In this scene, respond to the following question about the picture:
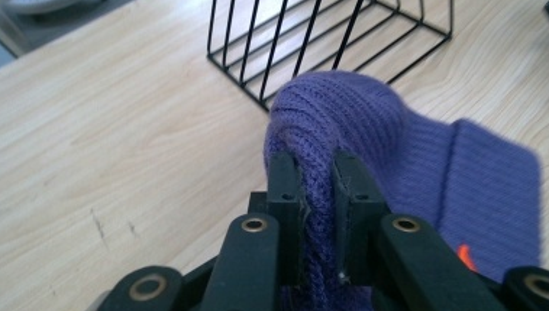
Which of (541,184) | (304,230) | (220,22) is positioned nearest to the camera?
(304,230)

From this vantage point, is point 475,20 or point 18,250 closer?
point 18,250

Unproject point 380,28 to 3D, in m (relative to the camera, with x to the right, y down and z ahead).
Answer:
(0.111, -0.134, 0.329)

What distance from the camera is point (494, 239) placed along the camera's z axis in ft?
0.624

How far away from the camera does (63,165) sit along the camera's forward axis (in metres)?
0.280

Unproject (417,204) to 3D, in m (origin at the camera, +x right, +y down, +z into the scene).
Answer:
(0.094, 0.032, 0.203)

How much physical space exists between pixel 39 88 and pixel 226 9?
0.226 metres

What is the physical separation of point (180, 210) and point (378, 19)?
0.281 m

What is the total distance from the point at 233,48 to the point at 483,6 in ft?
0.882

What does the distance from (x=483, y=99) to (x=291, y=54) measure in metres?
0.179

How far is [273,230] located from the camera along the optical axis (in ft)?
0.225

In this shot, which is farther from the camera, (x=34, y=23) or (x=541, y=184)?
(x=34, y=23)

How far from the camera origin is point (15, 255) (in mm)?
237

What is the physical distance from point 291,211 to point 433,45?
0.299 metres

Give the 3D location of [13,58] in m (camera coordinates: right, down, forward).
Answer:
(-0.925, -0.344, 1.126)

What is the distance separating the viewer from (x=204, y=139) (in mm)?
276

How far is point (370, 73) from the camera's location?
0.970ft

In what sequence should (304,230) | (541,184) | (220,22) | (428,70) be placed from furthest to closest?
(220,22) → (428,70) → (541,184) → (304,230)

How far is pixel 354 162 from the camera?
96 millimetres

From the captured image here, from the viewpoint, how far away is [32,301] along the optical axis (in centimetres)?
21.6

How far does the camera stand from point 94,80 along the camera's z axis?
0.340 m

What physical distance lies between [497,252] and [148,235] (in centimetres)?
23.3
